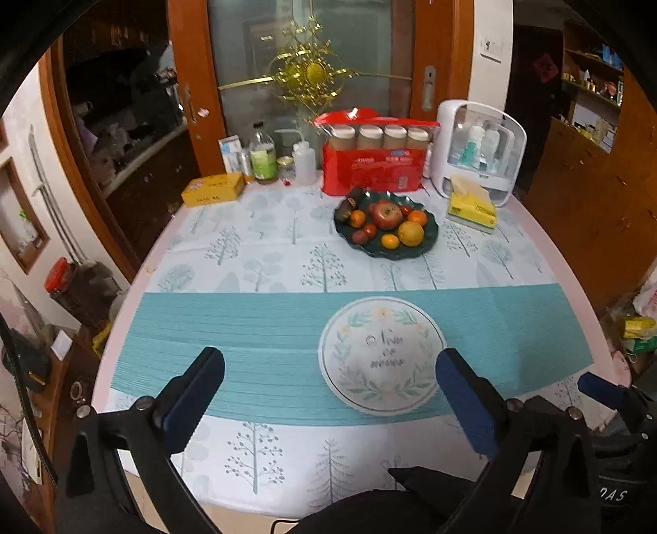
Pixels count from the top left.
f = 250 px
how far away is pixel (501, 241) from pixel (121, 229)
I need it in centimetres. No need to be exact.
163cm
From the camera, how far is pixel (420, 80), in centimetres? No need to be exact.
55cm
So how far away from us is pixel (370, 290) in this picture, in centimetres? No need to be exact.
45cm
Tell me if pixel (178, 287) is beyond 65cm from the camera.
no
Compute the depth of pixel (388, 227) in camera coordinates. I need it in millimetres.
518mm
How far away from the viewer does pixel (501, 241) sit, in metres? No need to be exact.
0.53m
